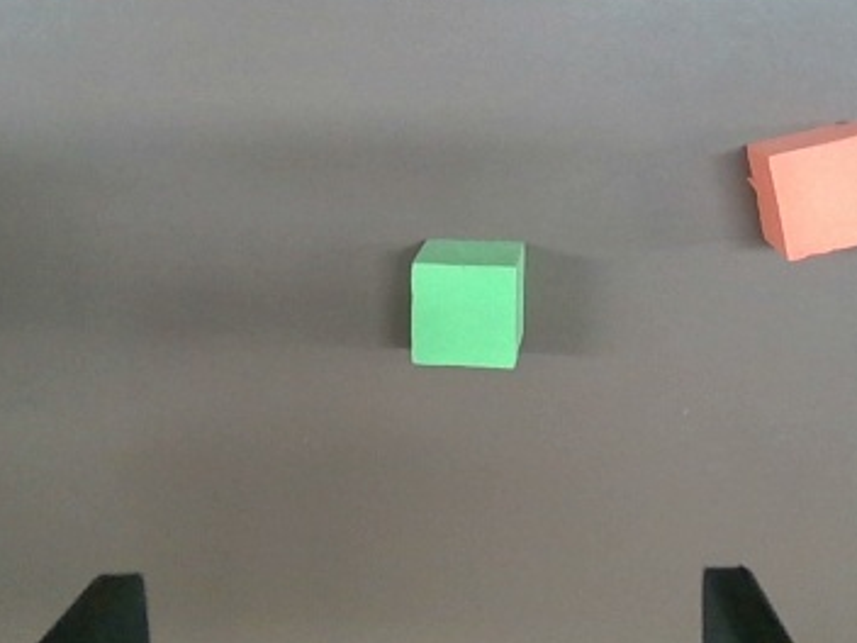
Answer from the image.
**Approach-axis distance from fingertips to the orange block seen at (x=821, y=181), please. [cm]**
33.5 centimetres

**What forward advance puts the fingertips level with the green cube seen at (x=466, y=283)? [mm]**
362 millimetres

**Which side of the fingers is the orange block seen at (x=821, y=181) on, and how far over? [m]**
0.188 metres right

